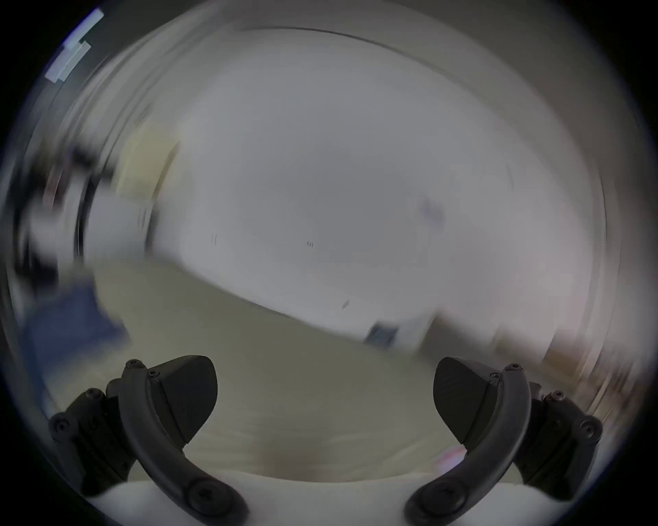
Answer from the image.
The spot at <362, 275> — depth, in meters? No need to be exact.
1.19
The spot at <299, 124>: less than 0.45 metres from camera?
No
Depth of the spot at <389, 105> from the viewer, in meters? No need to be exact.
1.09
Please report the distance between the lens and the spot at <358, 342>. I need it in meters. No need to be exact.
0.99
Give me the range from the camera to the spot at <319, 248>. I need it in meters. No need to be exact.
1.19
